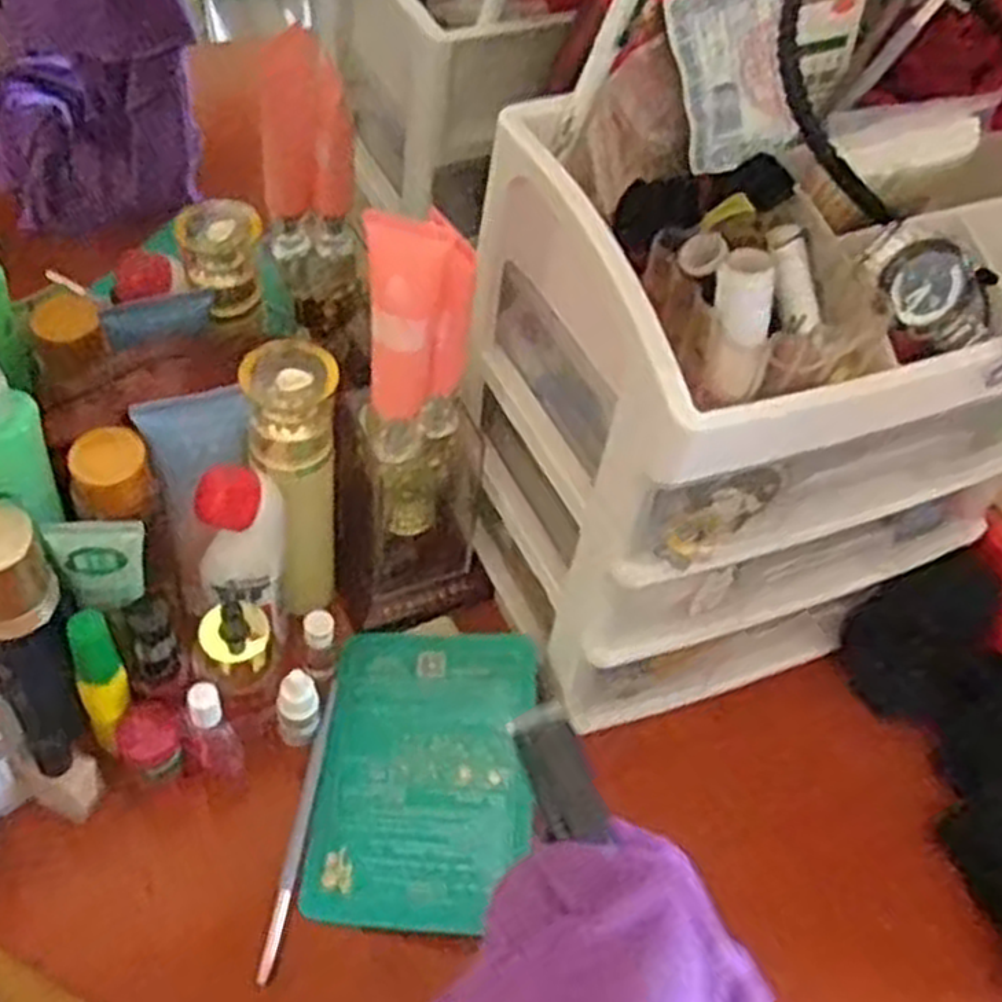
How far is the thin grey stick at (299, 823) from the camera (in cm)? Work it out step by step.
Endpoints: (336, 685), (264, 988)
True size ≈ 14.9 cm
Size in the image = sqrt((336 - 264)^2 + (988 - 685)^2) = 311 px
Focal length ≈ 1070 px
Distance from the camera = focal length * true size / size in the image = 1070 * 14.9 / 311 = 51.3 cm
